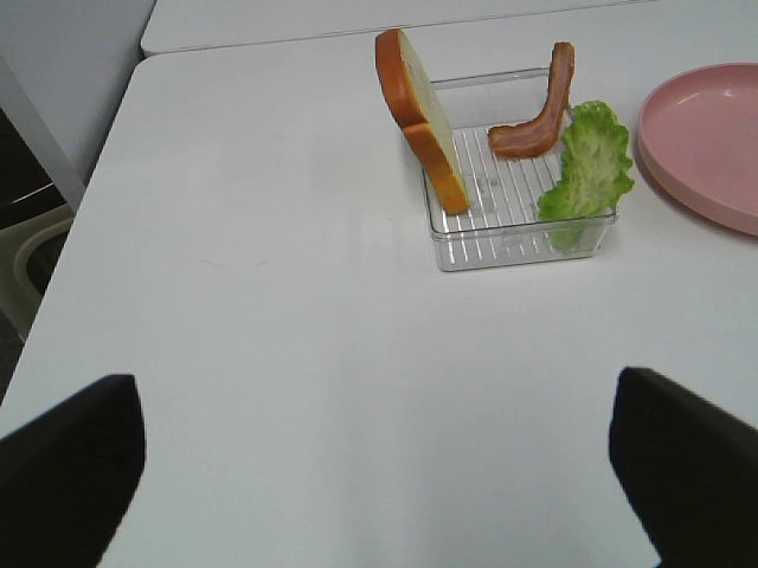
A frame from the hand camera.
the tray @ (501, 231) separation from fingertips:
30.9 cm
